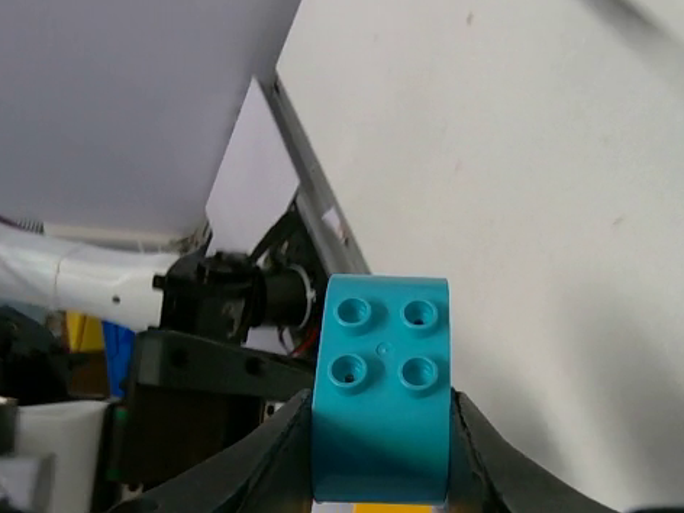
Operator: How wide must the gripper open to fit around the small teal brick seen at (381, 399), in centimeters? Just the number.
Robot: 3.1
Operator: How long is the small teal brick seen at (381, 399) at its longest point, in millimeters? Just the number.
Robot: 56
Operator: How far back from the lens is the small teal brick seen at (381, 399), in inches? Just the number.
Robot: 5.2
